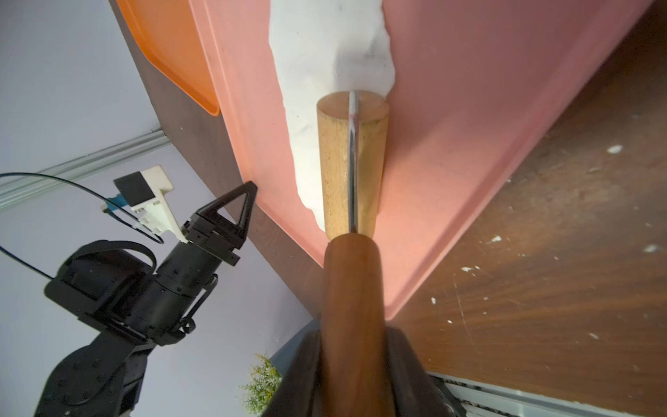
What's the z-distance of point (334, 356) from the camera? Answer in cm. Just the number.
6.9
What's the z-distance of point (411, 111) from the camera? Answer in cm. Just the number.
12.8
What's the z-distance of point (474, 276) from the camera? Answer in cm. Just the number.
16.2
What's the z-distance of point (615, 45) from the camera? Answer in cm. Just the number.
7.4
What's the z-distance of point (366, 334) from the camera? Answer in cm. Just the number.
7.3
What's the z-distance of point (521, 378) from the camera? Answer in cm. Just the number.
19.0
